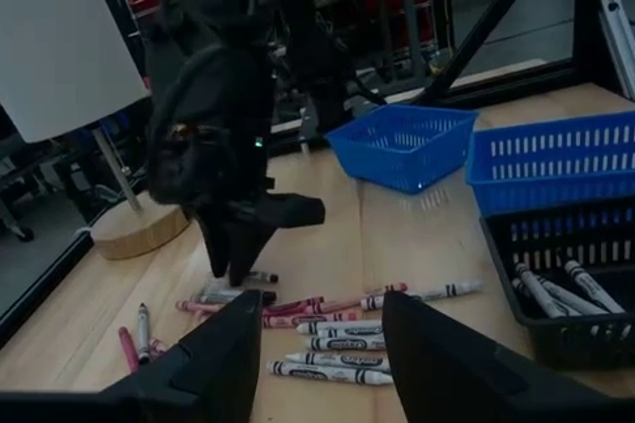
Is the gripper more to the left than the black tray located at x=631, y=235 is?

Yes.

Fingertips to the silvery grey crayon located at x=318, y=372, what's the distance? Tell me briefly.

Something like 19.4 cm.

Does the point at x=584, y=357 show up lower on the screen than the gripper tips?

Yes.

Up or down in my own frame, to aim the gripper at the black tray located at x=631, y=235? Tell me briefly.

You'd move down.

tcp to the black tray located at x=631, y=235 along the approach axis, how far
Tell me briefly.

17.3 cm.

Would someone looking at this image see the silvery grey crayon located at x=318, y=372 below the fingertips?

Yes.

